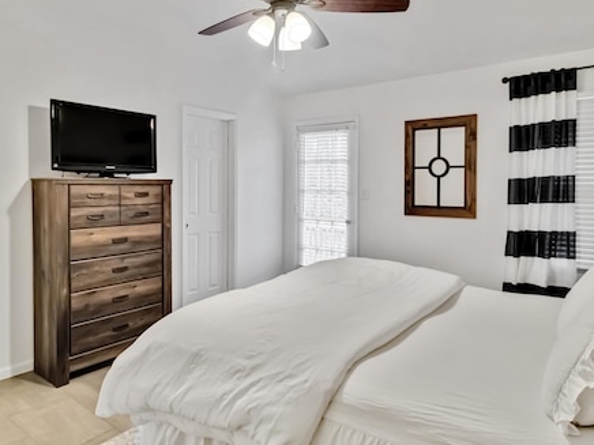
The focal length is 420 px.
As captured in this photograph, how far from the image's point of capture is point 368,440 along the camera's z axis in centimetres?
131

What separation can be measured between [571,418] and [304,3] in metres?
2.02

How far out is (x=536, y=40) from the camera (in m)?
3.20

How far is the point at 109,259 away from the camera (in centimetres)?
325

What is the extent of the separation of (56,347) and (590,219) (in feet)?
13.3

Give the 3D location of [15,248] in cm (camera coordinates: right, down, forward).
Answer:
(-201, 18, 315)

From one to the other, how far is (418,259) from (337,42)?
222 cm

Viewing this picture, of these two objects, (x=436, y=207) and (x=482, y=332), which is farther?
(x=436, y=207)

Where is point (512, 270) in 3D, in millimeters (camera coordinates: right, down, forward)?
(1847, 405, 3543)

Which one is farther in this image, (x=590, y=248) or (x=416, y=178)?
(x=416, y=178)

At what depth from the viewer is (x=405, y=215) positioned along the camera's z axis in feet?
13.9

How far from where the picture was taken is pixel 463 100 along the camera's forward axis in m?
3.81

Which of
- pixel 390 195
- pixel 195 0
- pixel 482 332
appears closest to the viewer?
pixel 482 332

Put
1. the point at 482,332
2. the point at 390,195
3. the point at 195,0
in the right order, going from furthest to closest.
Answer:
1. the point at 390,195
2. the point at 195,0
3. the point at 482,332

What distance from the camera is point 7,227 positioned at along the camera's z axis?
3.11 meters

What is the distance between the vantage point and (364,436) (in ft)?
4.32

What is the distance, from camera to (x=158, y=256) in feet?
11.7

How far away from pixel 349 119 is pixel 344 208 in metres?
0.98

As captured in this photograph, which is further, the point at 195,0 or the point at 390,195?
the point at 390,195

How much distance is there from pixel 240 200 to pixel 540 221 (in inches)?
115

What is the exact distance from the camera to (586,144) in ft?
10.5

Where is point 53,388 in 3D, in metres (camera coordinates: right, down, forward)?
(-1.63, 1.11, 2.98)

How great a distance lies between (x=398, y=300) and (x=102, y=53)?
3.05m
